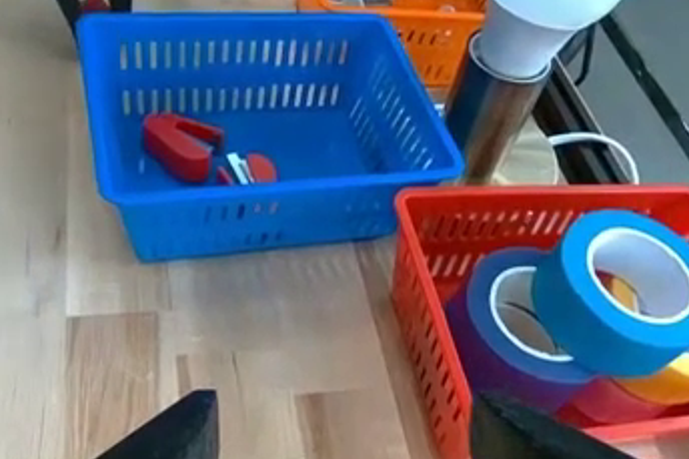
| range the blue basket located at (301, 81) to the red basket located at (461, 221) | 12.3 cm. |
| sensor-to-blue basket located at (301, 81) distance | 34.4 cm. |
| the red basket located at (461, 221)-the blue tape roll located at (621, 341) closer to camera | The blue tape roll. |
| required jaw opening for the blue tape roll located at (621, 341) | 5.6 cm. |
| object width the blue basket located at (301, 81) | 15.1 cm. |
